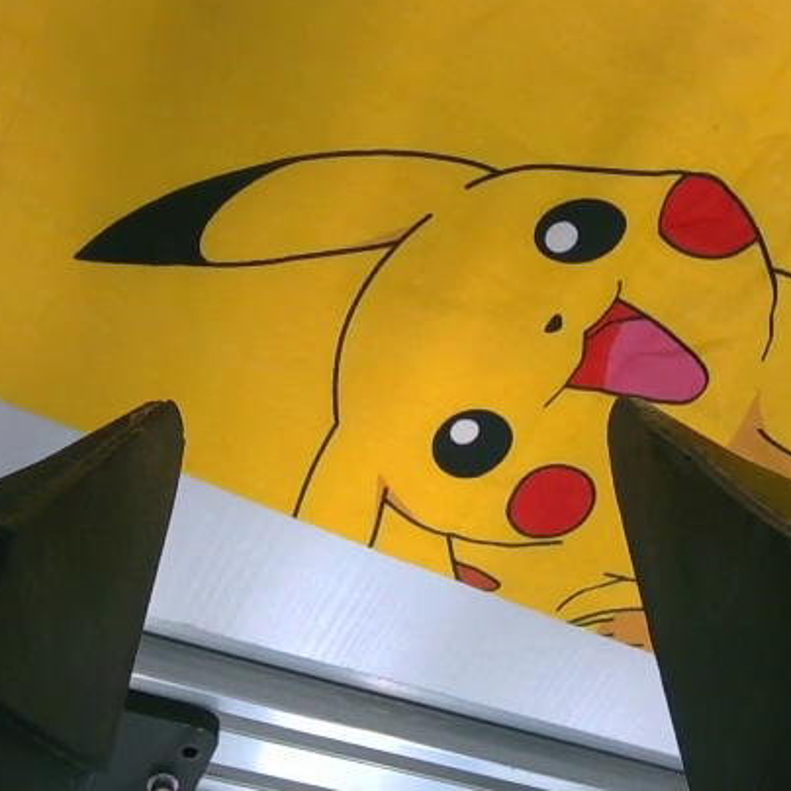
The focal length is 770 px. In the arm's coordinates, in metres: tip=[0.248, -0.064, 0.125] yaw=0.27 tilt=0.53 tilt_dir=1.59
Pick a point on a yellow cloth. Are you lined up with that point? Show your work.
Yellow cloth: at (114, 28)
Spot straight below the gripper: (349, 263)
Offset right in the picture ≈ -0.066 m
Offset up in the picture ≈ 0.074 m
Picture right, in the arm's axes = (cos(yaw), sin(yaw)) = (cos(0.27), sin(0.27)) = (0.964, 0.267)
Picture up, in the arm's axes = (-sin(yaw), cos(yaw)) = (-0.267, 0.964)
Move = offset right × picture right + offset up × picture up = -0.066 × (0.964, 0.267) + 0.074 × (-0.267, 0.964) = (-0.083, 0.054) m
Goal = tip + move = (0.248, -0.064) + (-0.083, 0.054) = (0.165, -0.010) m
Length of the move = √((-0.083)² + 0.054²) = 0.099 m
Lined up (within 0.02 m)? 0.099 ≥ 0.02, so no
